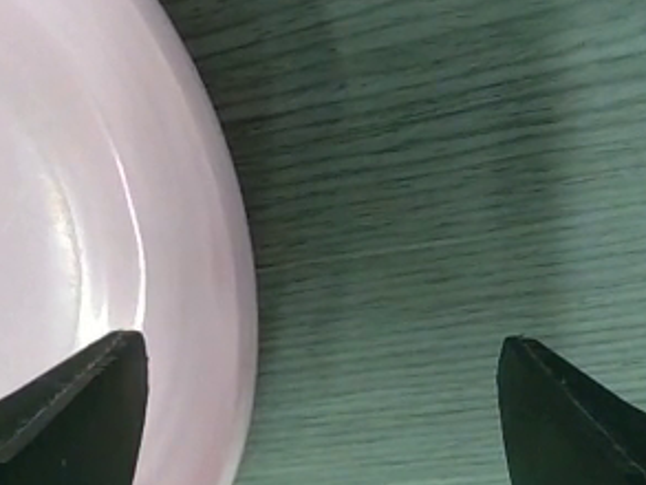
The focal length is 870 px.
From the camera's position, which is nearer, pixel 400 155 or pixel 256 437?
pixel 400 155

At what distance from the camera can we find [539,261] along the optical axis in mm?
163

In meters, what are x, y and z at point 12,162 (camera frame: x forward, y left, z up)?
(0.175, 0.063, 0.016)

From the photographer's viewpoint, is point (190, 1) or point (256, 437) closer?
point (190, 1)

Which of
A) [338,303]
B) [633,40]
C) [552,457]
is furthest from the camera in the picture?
[338,303]

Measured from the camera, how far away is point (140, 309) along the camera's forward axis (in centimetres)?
17.9

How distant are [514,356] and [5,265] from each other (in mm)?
108

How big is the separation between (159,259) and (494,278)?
0.07m

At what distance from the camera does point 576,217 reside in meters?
0.16

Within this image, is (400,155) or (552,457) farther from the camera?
(400,155)

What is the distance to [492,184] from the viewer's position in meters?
0.16

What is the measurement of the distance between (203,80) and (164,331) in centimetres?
5.2

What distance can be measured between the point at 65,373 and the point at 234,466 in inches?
2.58

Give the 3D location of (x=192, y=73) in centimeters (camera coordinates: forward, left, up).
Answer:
(16.0, 2.4, 3.1)

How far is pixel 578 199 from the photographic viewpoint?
0.16 metres

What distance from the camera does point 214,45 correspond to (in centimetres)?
16.3

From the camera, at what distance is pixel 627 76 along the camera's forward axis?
15.0 cm

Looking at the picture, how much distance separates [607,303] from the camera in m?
0.16

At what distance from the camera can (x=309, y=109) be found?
0.16 m

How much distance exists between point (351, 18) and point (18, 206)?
7.8cm

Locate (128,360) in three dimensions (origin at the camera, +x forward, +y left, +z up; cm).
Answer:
(13.8, 3.1, -1.9)

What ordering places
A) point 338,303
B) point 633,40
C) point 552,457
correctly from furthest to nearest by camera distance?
point 338,303 > point 633,40 > point 552,457

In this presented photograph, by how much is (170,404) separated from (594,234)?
0.300 feet
